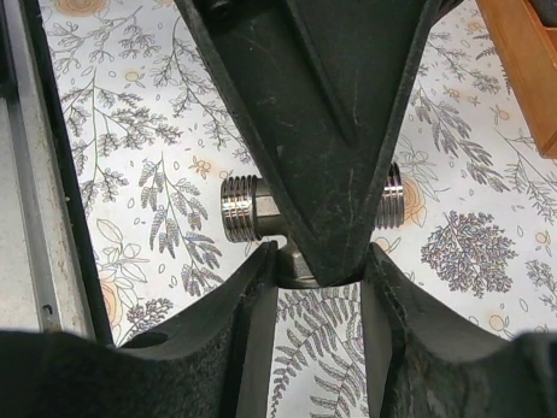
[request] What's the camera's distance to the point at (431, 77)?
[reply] 36.4 centimeters.
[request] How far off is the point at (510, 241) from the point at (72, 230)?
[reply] 26.4 centimeters.
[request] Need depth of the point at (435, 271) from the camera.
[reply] 27.5 centimeters.
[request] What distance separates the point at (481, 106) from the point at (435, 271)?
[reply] 15.3 centimeters.
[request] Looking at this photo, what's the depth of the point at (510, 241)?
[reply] 28.9 centimeters.
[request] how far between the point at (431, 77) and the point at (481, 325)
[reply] 20.1 centimeters.
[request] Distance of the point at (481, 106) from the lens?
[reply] 35.0 centimeters.
